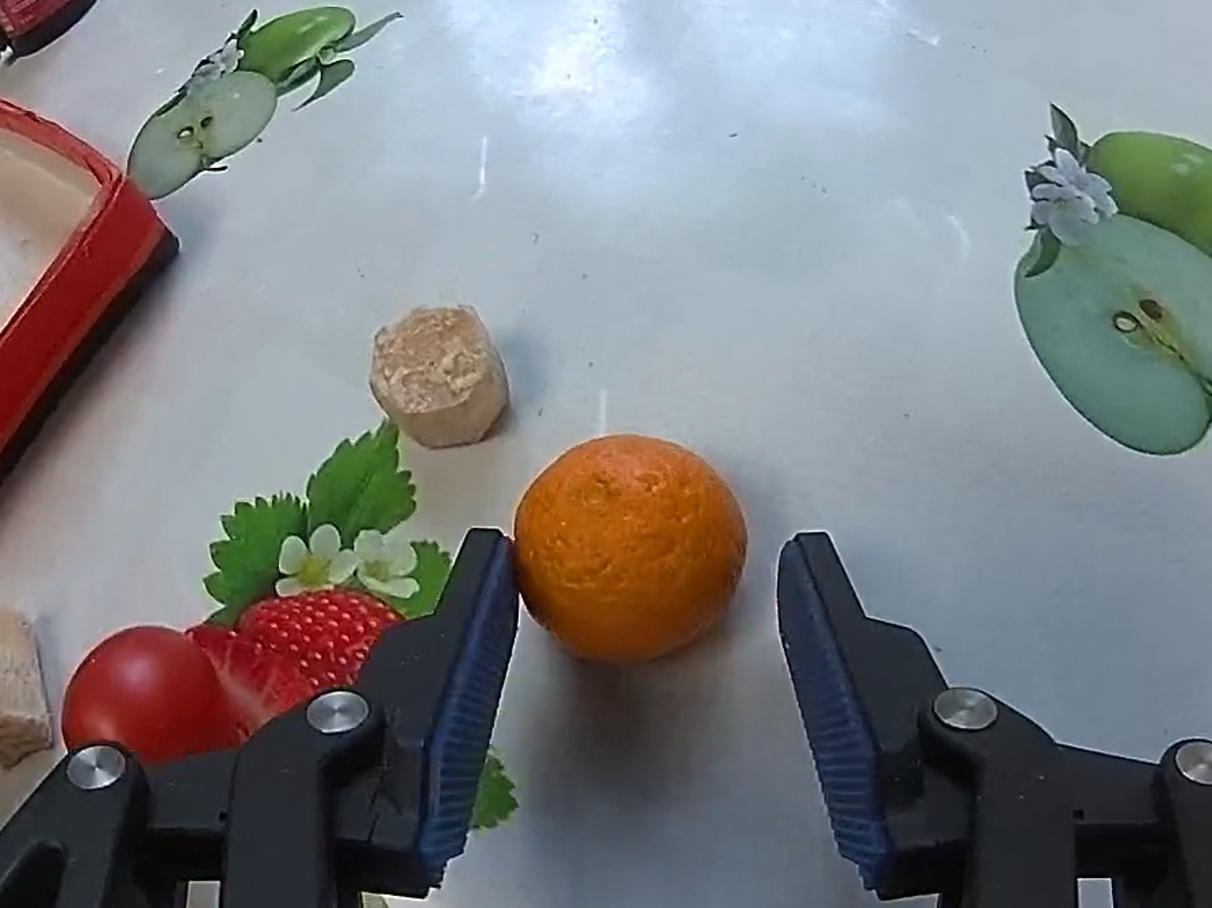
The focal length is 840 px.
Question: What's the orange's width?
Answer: roughly 3.4 cm

